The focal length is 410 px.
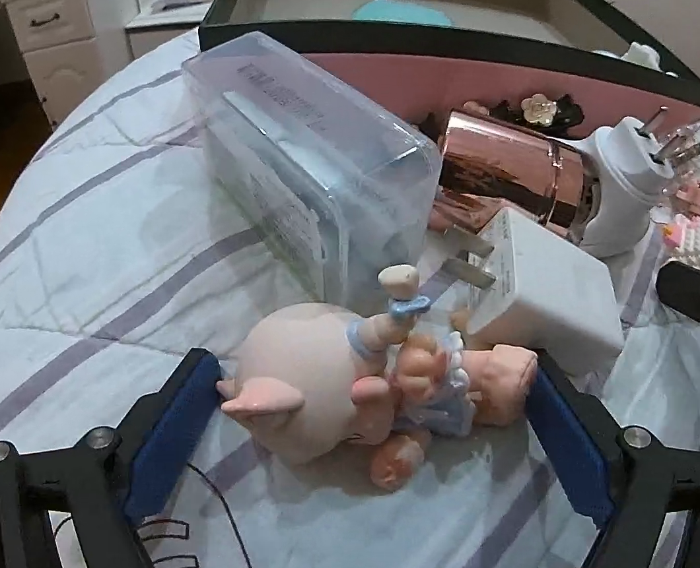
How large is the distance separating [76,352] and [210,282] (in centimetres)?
5.3

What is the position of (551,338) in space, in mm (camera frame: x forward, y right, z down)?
(104, 56, 16)

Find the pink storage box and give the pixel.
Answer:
(507,72)

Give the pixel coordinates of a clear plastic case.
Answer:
(309,177)

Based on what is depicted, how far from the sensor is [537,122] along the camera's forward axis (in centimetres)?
14.9

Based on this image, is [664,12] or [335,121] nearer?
[335,121]

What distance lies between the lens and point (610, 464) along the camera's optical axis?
6.2 centimetres

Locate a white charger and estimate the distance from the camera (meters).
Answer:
(547, 289), 0.105 meters

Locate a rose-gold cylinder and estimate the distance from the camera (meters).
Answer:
[507, 184], 0.122 meters

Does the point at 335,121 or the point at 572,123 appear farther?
the point at 572,123

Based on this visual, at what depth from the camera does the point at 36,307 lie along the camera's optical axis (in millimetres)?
116

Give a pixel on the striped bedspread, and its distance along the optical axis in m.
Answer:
[111,309], 0.120 m

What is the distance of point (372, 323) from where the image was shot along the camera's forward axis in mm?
87

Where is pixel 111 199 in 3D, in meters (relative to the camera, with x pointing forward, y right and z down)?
(0.145, -0.099, -0.032)

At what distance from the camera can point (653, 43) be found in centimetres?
18.6

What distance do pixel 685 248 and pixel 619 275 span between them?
0.039m

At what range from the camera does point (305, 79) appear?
0.334ft

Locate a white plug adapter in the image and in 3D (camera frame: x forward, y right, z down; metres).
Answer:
[632,177], at (0.115, 0.100, -0.035)

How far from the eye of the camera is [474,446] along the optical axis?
10.6 centimetres

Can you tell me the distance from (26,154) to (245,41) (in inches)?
65.19

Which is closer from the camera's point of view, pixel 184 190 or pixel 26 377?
pixel 26 377

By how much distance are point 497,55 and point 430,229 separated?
0.257 feet

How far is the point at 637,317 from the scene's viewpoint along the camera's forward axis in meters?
0.133
